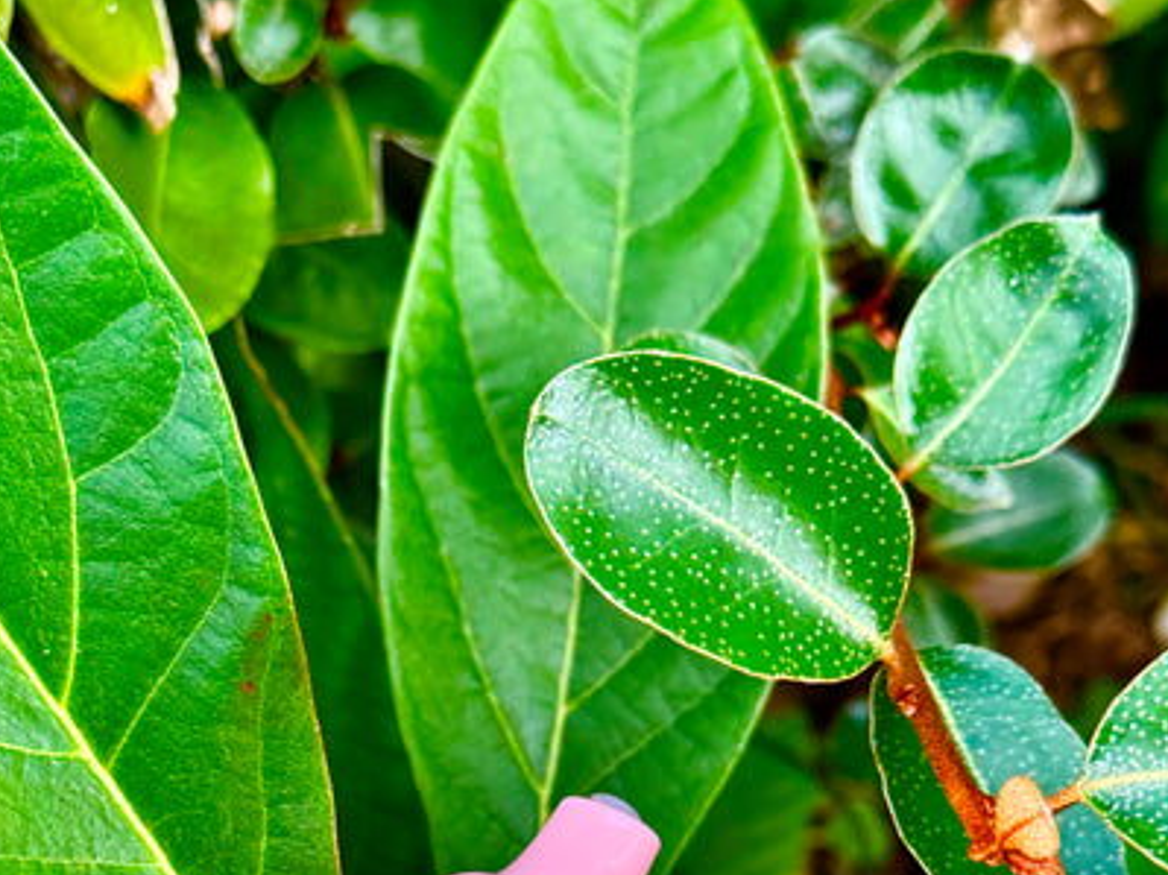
How wide is the oval leaf with white spots at x=724, y=510 from the gripper's point of view? Roughly is fine. 3cm
Give the depth of the oval leaf with white spots at x=724, y=510 relative to the camera. Roughly is fine. 26cm
Compute the real length of the oval leaf with white spots at x=724, y=510. Roughly is fine. 4cm
